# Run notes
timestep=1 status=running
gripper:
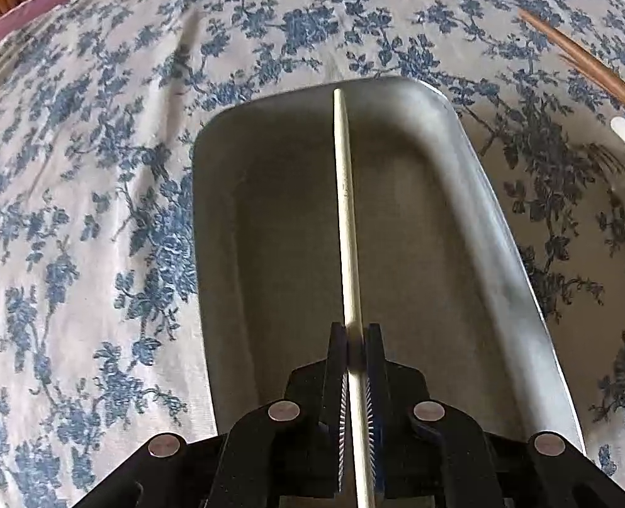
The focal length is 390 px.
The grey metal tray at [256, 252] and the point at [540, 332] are 14 cm apart.
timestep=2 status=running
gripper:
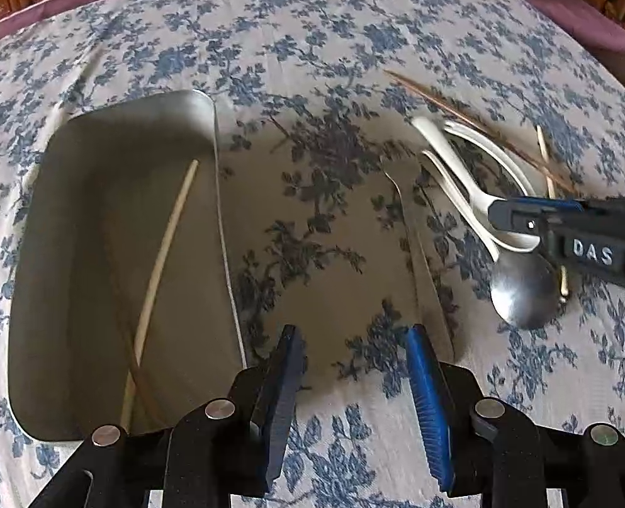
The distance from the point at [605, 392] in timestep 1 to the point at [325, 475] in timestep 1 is 17 cm.
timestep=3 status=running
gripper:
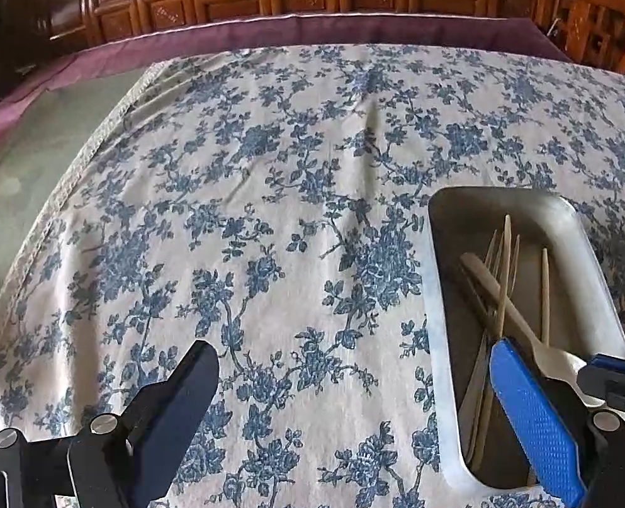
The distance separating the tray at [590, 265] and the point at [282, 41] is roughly 91 cm.
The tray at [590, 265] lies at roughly 22 cm from the camera.
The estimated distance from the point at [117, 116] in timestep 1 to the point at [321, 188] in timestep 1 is 18 cm.
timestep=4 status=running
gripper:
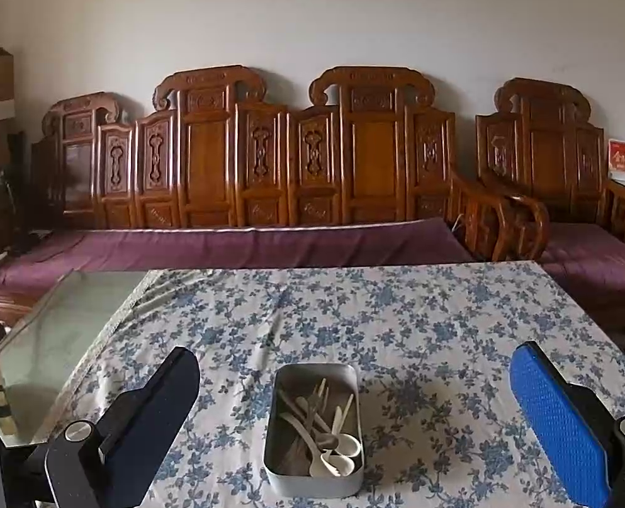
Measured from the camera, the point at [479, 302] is 80 cm away.
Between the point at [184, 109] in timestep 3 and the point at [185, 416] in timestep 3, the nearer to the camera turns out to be the point at [185, 416] in timestep 3.
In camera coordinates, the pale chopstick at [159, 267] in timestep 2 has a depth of 22 cm.
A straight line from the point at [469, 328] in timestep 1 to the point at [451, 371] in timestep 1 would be 2 cm long.
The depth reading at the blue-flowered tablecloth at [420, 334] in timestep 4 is 72 cm.
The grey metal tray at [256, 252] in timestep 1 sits 20 cm from the camera.
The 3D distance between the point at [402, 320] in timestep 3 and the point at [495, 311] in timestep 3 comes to 7 cm.
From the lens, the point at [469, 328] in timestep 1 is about 17 cm away.
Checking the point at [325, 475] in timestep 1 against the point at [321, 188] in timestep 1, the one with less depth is the point at [325, 475] in timestep 1.
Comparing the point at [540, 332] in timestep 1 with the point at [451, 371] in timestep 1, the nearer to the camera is the point at [540, 332] in timestep 1.
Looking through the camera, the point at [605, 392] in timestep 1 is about 15 cm away.
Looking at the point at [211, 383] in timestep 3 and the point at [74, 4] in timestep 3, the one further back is the point at [74, 4] in timestep 3.
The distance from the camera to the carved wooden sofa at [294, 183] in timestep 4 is 157 cm.
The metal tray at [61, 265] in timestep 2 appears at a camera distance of 21 cm.
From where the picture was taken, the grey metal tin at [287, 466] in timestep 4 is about 46 cm away.
